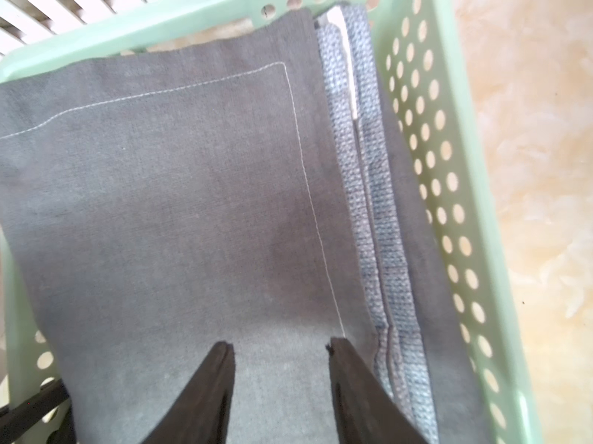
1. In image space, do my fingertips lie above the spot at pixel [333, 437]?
Yes.
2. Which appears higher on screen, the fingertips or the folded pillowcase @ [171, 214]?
The folded pillowcase @ [171, 214].
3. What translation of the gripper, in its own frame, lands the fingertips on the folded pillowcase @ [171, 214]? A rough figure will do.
Left 6cm, then up 3cm, then forward 6cm.
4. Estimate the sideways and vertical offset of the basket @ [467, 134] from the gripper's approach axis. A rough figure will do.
Right 9cm, then up 7cm.
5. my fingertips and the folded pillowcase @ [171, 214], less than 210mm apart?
Yes.
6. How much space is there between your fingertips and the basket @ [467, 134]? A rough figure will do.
12cm.
